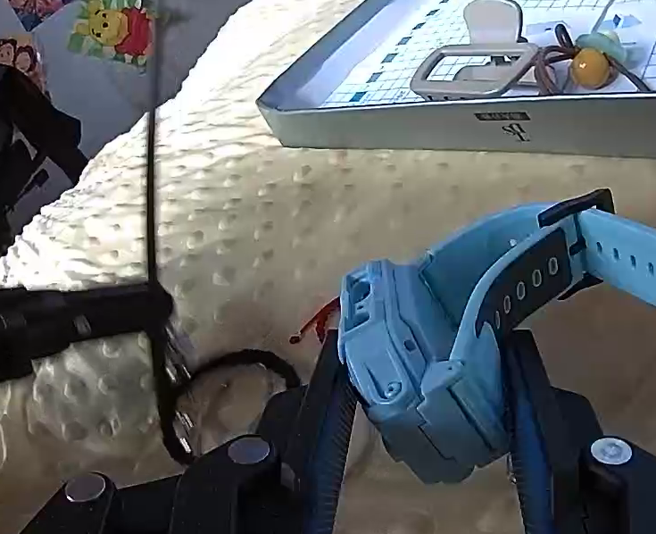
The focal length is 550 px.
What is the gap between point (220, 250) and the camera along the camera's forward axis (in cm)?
27.4

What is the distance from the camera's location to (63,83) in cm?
189.8

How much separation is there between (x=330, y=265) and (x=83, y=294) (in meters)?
0.10

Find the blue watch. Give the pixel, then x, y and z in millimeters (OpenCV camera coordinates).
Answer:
[462,347], at (24, 15, 98)

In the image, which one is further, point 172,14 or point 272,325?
point 172,14

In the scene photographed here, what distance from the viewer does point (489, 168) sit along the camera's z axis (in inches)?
8.38

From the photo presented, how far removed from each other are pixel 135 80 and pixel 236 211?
204.2 centimetres

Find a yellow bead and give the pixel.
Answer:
(587, 66)

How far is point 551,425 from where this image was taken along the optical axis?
8.3 cm

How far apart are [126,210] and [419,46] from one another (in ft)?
0.73

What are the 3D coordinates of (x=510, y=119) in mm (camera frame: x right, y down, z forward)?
(69, -56, 195)

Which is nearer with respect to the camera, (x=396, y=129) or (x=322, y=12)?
(x=396, y=129)

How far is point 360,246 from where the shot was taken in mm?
223

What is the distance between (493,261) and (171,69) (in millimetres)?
2263

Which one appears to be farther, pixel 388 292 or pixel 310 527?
pixel 388 292

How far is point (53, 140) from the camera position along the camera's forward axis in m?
1.40

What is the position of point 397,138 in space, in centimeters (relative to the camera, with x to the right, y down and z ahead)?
(3.2, -6.0, 25.3)

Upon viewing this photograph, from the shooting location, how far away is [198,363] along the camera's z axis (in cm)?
23.0

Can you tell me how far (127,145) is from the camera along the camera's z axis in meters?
0.63
